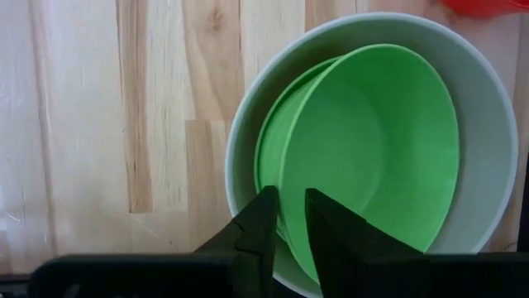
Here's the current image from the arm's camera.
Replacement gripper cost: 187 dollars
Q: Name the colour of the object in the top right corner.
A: Red
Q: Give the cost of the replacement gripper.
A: 187 dollars
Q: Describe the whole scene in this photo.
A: Bright green bowls sit tilted inside a larger pale grey-white bowl on a wooden surface with light and darker planks. The dark fingers of a gripper reach in from the bottom edge, by the rim of the green bowls. Part of a red object shows in the top right corner.
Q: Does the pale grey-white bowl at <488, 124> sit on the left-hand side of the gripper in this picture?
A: no
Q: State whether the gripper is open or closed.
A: The gripper is partly open, with a gap between its fingers.
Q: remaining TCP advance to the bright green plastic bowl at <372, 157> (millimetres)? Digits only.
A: 54
